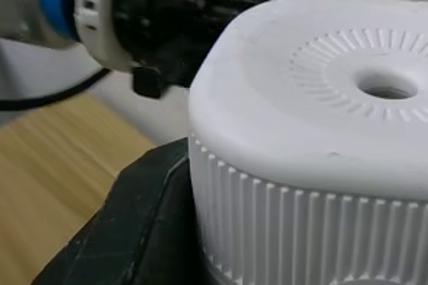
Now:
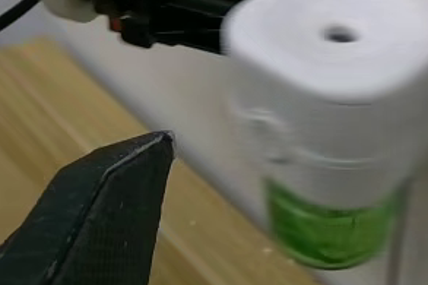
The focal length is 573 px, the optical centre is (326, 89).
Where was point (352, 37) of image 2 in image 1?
moved
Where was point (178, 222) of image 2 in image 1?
hidden
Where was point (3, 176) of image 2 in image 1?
[61, 221]
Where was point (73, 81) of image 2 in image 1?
[115, 130]
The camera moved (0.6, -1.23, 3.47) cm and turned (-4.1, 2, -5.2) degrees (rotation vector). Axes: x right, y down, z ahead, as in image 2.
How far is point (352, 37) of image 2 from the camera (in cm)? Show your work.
In image 1: it moved, so can't triangulate
Depth ≈ 17.9 cm
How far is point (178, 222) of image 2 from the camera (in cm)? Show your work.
In image 1: hidden, so can't triangulate
Depth ≈ 43.6 cm
